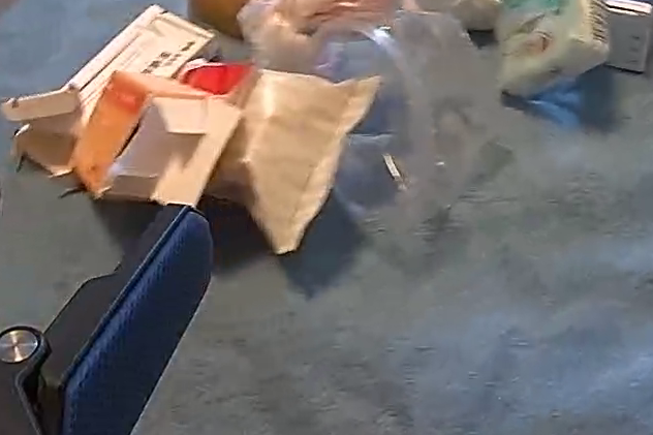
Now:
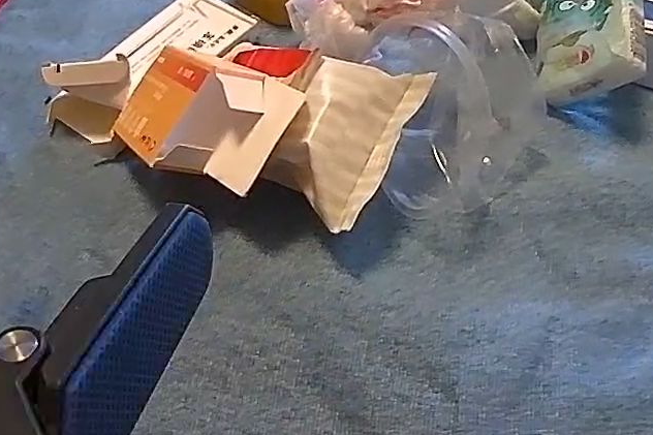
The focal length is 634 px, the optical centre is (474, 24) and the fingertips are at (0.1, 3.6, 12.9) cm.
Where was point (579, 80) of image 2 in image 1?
[539, 68]
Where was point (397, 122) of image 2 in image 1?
[341, 132]
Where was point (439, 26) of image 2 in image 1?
[374, 27]
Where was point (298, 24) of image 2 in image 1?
[249, 35]
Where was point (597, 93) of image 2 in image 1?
[564, 80]
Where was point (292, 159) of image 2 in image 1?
[236, 179]
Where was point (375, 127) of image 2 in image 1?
[318, 139]
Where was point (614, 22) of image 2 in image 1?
[572, 4]
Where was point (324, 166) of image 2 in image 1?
[267, 185]
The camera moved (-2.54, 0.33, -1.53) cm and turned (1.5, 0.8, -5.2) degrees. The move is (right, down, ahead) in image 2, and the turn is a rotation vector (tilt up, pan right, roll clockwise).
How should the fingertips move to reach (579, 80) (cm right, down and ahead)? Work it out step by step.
In image 1: (539, 68)
Lens distortion: small
Without the rotation = (539, 68) rotated by (-1.5, -0.8, 5.2) degrees = (525, 90)
Shift in x = 525 - 579 = -54 px
Pixels from centre = 525 - 474 = 51 px
Depth = (focal length * move right - pixels from centre * move ahead) / shift = (634 * (-2.54) - 51 * (-1.53)) / (-54) = (-1610.36 - (-78.03)) / (-54) = -1532.33 / (-54) = 28.4 cm
Right of the camera = (x - centre x) * depth / focal length = (579 - 474) * 28.4 / 634 = 4.7 cm
Down from the camera = (y - centre y) * depth / focal length = (80 - 24) * 28.4 / 634 = 2.5 cm
From the fingertips = (right, down, depth) - fingertips = (4.7, 2.5, 28.4) - (0.1, 3.6, 12.9) = (4.6, -1.1, 15.5) cm
Between the fingers? no
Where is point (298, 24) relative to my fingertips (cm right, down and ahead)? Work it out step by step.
In image 1: (249, 35)
Lens distortion: too large to triangulate
Depth ≈ 31.4 cm
Right of the camera ≈ -9.0 cm
Down from the camera ≈ 0.0 cm
From the fingertips = (right, down, depth) - fingertips = (-9.0, 0.0, 31.4) - (0.1, 3.6, 12.9) = (-9.1, -3.6, 18.5) cm
Between the fingers? no
